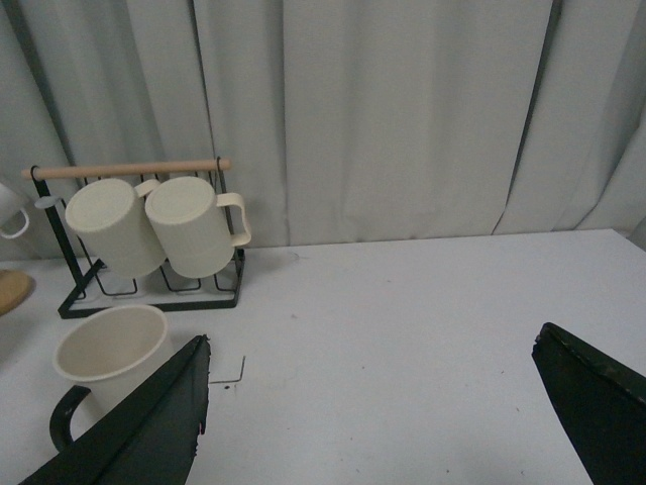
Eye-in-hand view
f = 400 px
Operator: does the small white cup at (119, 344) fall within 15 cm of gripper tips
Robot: no
